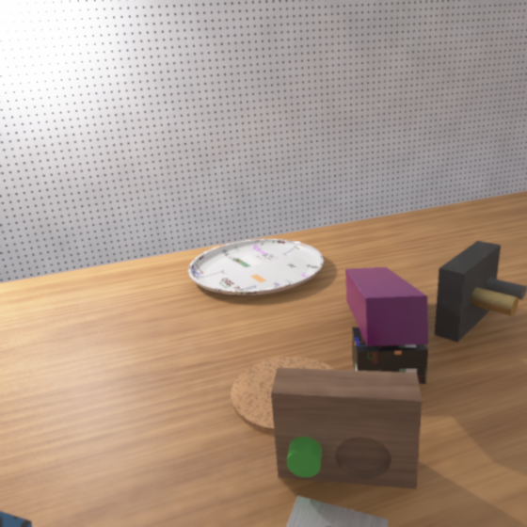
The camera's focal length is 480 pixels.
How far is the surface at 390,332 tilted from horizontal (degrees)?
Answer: ~74 degrees
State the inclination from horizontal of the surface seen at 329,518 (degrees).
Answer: ~0 degrees
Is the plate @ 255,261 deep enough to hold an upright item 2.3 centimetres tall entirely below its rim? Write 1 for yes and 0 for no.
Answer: 0
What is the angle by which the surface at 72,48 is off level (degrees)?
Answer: ~90 degrees
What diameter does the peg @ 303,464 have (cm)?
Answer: ~1.9 centimetres
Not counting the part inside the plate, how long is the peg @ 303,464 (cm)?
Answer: ~1.2 centimetres
